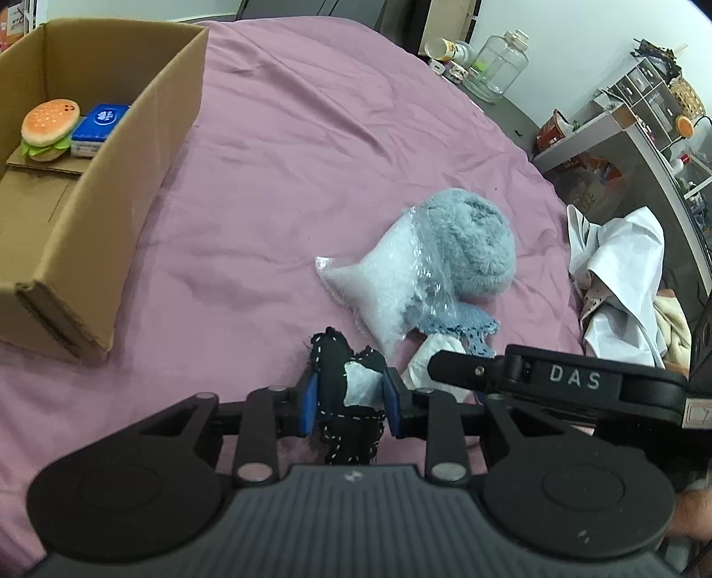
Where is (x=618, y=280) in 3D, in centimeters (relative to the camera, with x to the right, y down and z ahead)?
(33.7, -2.0, 31.9)

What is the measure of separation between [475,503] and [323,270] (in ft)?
0.58

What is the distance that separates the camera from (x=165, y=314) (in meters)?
0.16

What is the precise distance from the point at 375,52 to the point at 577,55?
702mm

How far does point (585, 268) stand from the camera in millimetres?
369

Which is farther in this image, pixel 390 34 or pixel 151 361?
pixel 390 34

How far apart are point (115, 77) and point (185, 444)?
25.1 cm

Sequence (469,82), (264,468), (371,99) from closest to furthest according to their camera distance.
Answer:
(264,468) → (371,99) → (469,82)

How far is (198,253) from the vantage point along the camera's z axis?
184 mm

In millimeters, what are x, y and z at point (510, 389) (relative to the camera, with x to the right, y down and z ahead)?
(63, 37, 117)

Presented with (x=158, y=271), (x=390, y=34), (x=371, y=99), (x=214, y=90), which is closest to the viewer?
(x=158, y=271)

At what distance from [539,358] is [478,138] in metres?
0.41

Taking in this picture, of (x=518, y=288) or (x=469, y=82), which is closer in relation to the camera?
(x=518, y=288)

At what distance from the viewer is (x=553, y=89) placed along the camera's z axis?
700mm

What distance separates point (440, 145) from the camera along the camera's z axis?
0.36 meters

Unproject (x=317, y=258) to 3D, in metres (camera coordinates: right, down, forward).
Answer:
(-0.022, -0.025, 0.215)

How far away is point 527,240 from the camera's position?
0.35 meters

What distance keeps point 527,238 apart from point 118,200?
15.68 inches

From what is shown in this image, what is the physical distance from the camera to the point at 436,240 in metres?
0.20

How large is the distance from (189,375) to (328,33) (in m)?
0.50

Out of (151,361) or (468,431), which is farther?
(151,361)

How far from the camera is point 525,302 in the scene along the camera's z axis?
284 millimetres

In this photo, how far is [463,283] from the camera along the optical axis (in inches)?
7.78
